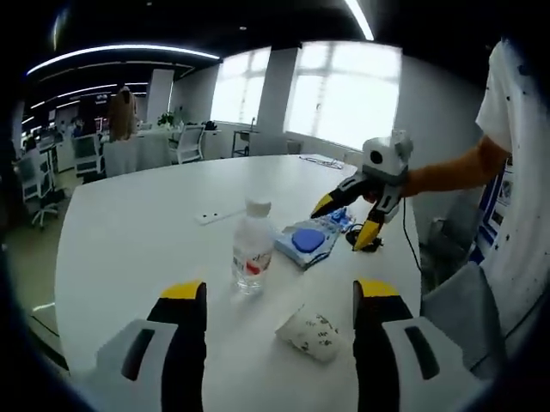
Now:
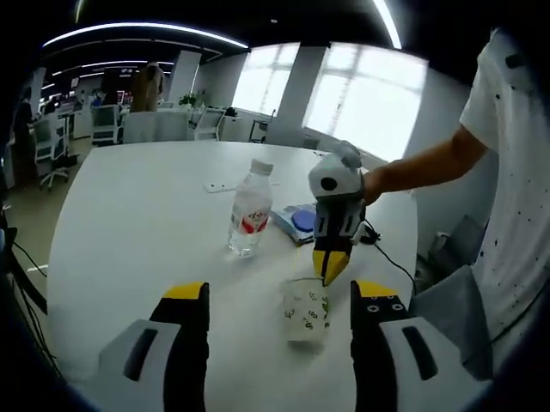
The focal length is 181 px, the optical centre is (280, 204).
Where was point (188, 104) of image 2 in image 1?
[167, 123]
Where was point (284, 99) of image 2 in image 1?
[262, 105]
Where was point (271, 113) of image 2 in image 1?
[250, 122]
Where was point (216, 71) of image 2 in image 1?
[190, 86]
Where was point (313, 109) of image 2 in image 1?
[292, 112]
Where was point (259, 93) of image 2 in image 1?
[236, 103]
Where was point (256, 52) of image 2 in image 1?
[228, 62]
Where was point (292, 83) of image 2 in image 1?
[268, 89]
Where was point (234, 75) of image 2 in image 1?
[208, 87]
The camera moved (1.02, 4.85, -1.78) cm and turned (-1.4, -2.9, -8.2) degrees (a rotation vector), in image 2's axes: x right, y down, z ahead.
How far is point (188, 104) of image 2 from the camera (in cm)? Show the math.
Match in image 1: (167, 123)
Lens distortion: too large to triangulate
Depth ≈ 263.5 cm
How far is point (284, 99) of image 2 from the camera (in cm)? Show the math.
Match in image 1: (262, 105)
Lens distortion: too large to triangulate
Depth ≈ 307.5 cm
